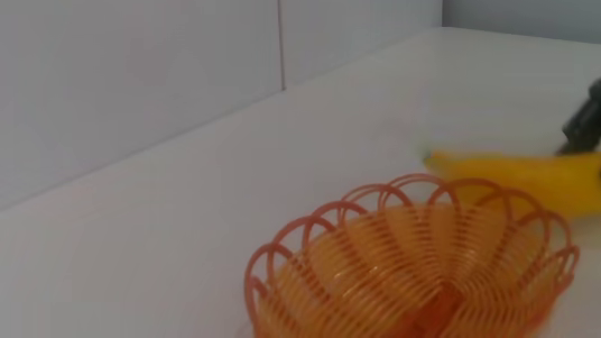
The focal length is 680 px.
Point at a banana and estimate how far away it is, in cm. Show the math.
Position in the image: (566, 183)
Edges: (558, 157), (558, 213)
Size in the image = 213 - 157 = 56 px
True size ~ 3.6 cm
Distance = focal length * true size / size in the image = 680 * 3.6 / 56 = 43.7 cm
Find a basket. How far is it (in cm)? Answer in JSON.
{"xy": [382, 264], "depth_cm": 36.8}
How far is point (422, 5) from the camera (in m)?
0.958
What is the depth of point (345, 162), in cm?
54.7
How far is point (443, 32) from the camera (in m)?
0.978
